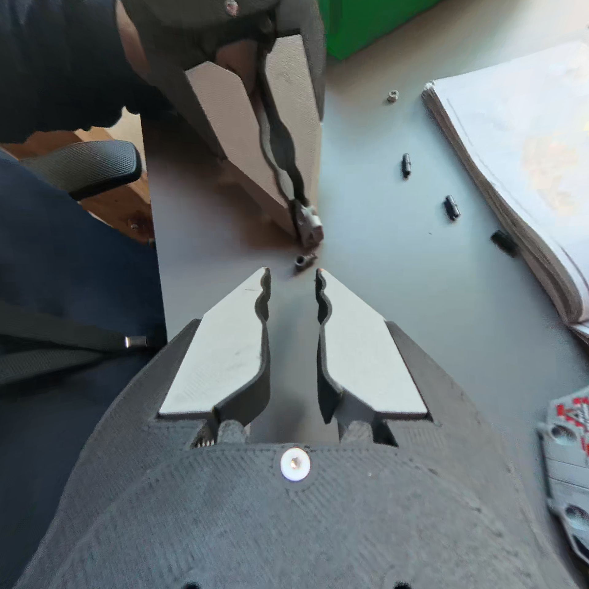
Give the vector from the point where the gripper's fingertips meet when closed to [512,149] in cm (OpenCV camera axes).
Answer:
(14.9, -8.5, 1.5)

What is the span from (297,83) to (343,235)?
9.0 cm

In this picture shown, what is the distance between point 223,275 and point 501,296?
0.18 m

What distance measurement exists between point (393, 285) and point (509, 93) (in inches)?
6.91

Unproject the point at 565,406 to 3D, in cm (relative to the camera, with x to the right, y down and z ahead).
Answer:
(13.1, 5.4, 12.0)

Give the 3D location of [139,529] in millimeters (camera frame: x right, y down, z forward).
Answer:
(-26, 39, 41)

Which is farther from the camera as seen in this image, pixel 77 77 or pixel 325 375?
pixel 77 77

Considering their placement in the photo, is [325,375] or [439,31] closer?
[325,375]

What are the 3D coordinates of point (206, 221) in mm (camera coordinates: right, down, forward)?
(-68, -57, 192)

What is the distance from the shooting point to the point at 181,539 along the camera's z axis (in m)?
0.04

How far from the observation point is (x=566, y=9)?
20.6cm

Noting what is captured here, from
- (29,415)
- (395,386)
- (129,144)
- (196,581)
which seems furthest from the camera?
(129,144)

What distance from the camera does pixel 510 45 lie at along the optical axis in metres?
0.20

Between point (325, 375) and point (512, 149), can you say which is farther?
point (512, 149)

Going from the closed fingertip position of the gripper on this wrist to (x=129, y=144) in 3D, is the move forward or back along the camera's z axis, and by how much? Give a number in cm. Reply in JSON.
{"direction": "forward", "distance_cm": 20.7}

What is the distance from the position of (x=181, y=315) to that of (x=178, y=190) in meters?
0.11

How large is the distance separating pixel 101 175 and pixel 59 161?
0.07m

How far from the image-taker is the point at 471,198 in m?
0.17

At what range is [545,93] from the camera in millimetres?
181

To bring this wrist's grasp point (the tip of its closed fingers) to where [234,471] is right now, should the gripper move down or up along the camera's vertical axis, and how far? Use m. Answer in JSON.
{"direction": "down", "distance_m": 0.049}

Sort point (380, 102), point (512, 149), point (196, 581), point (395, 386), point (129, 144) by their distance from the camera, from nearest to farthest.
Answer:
point (196, 581) < point (395, 386) < point (512, 149) < point (380, 102) < point (129, 144)

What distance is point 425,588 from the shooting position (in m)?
0.04

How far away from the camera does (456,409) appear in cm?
6.4

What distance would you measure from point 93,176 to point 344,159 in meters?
0.35

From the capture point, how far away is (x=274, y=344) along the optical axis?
158 mm

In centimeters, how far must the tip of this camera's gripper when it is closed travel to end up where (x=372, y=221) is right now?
7.0

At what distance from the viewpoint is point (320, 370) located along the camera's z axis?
0.08 metres
